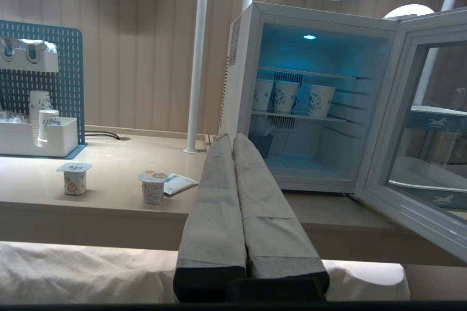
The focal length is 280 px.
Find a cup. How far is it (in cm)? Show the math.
Pixel: (321, 93)
Endpoints: (319, 117), (322, 86)
Apparent size = √((322 - 319)² + (117 - 86)²) = 31 px
Actual size ≈ 8.7 cm
Depth = focal length × actual size / apparent size = 280 × 8.7 / 31 = 78.6 cm
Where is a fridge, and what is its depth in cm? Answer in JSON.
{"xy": [352, 103], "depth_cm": 80.0}
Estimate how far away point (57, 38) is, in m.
0.91
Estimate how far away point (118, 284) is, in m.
0.82
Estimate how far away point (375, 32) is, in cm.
67.0
